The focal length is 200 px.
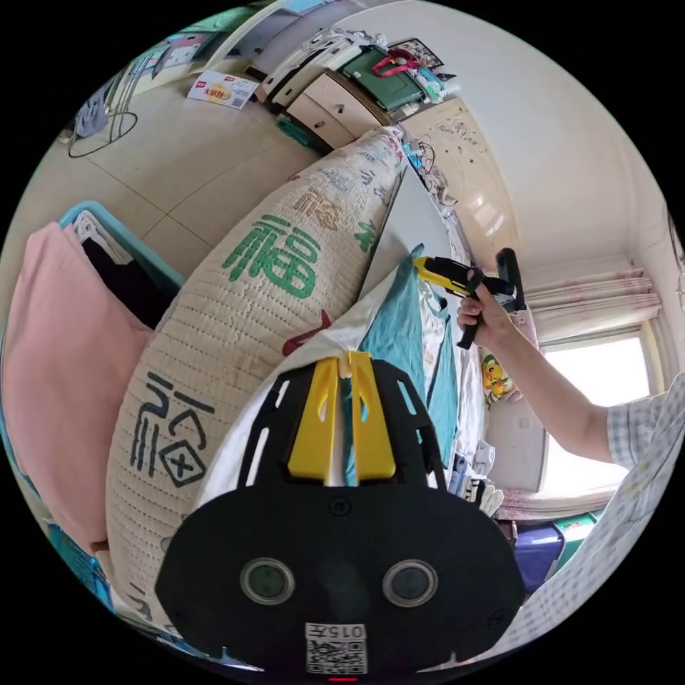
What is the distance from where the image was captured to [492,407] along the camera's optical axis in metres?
1.744

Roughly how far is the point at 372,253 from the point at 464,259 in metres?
1.623

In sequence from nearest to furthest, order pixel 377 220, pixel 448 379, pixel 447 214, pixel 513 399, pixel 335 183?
pixel 335 183 → pixel 377 220 → pixel 448 379 → pixel 447 214 → pixel 513 399

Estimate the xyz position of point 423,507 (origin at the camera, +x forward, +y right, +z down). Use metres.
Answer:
(0.044, 0.023, 0.045)

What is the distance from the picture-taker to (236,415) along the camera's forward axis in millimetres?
155

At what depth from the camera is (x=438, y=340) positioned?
514mm

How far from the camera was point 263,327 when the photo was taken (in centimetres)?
19.0

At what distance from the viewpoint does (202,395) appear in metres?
0.143

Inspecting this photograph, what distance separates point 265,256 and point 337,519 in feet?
0.796

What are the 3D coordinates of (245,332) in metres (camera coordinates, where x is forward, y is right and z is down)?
(0.177, -0.094, -0.016)

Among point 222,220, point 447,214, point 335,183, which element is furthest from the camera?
point 447,214

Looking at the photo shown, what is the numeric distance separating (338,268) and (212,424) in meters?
0.261

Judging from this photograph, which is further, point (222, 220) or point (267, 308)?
point (222, 220)

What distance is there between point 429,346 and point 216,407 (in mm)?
444

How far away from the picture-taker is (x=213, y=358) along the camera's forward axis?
0.156 m

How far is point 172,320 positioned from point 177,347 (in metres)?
0.032

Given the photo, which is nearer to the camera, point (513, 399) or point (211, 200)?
point (211, 200)

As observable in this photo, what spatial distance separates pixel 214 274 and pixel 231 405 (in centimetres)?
13.6

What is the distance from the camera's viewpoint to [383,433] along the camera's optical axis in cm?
7.4

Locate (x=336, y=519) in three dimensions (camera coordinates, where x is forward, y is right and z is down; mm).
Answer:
(42, -2, 46)

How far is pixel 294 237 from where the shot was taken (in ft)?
0.781

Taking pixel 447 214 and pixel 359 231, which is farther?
pixel 447 214

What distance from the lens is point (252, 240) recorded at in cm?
20.6
